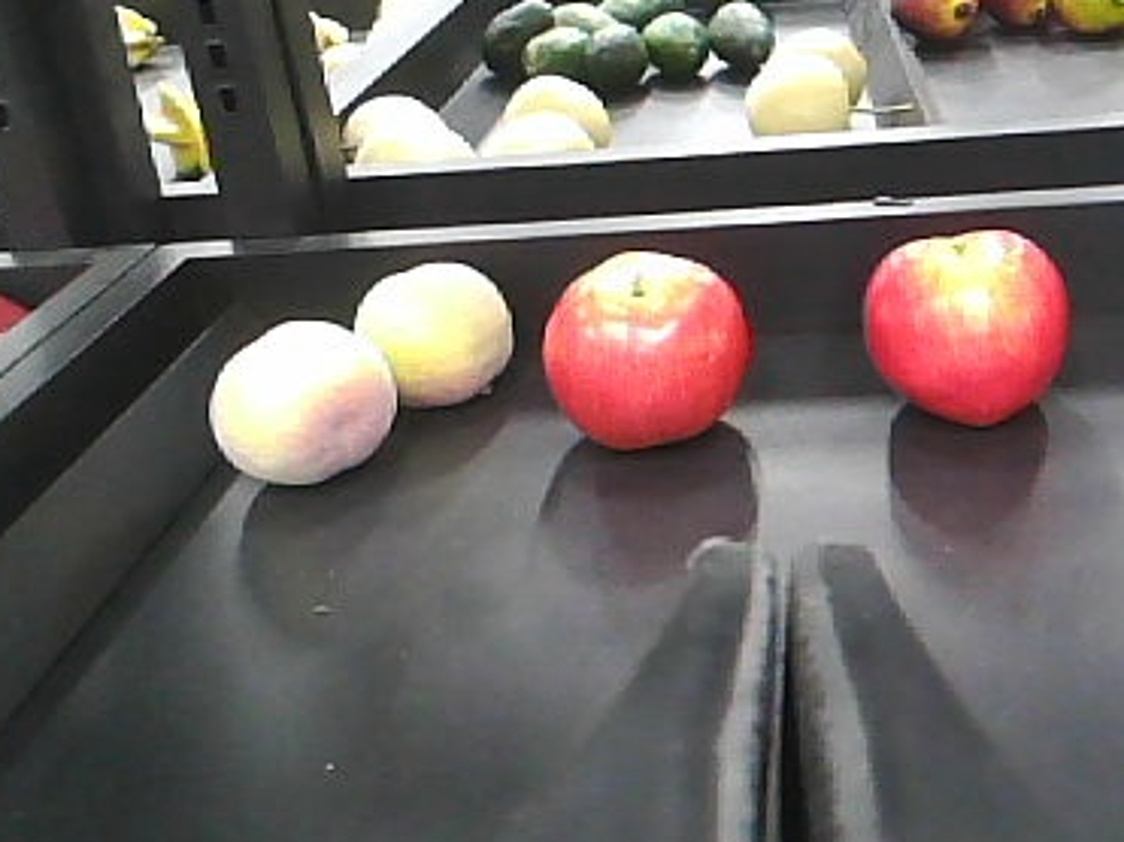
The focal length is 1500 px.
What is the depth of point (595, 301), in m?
0.711
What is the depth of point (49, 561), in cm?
63.2
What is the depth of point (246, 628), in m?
0.622
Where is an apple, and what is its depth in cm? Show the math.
Position in the image: (961, 310)
Edge pixels: (864, 327), (1067, 327)
Size in pixels = 1067 - 864 = 203 px
Actual size ≈ 9.6 cm
Distance = focal length · actual size / size in pixels = 1500 · 9.6 / 203 = 70.9 cm
